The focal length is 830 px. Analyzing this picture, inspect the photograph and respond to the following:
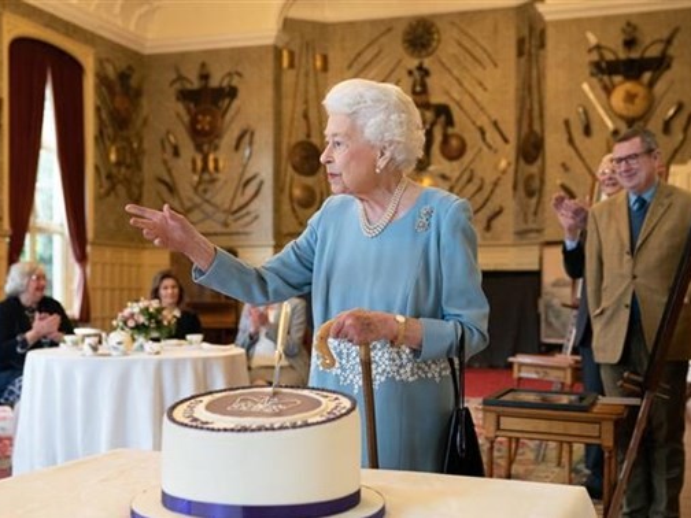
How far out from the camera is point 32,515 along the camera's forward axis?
43.2 inches

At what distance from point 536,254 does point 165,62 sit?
6953 mm

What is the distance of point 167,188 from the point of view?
1415cm

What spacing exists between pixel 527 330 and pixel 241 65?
6301 millimetres

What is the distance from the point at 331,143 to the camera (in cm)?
184

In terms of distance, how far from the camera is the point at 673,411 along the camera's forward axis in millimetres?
3239

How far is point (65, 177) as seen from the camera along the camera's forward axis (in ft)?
40.2

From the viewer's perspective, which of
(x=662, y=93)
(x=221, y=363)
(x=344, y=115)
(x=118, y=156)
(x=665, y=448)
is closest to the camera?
(x=344, y=115)

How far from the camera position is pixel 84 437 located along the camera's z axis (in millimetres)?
4294

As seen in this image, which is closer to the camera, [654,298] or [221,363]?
[654,298]

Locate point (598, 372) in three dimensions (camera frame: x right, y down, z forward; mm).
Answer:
(1260, 563, 4130)

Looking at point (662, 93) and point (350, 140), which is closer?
point (350, 140)

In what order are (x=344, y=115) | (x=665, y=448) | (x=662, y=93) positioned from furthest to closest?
(x=662, y=93) → (x=665, y=448) → (x=344, y=115)

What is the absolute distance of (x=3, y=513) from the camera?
3.64ft

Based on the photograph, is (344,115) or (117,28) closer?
(344,115)

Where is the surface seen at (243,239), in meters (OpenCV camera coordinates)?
(-1.68, -0.33, 13.77)

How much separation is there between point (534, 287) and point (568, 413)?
31.1ft

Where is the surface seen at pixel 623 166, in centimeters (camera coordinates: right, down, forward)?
(108, -36, 322)

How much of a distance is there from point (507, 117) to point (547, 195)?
1.95 meters

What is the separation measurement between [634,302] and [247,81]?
11219 mm

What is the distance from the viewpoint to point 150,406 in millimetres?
4324

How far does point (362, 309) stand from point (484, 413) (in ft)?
5.15

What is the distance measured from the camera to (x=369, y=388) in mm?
1594
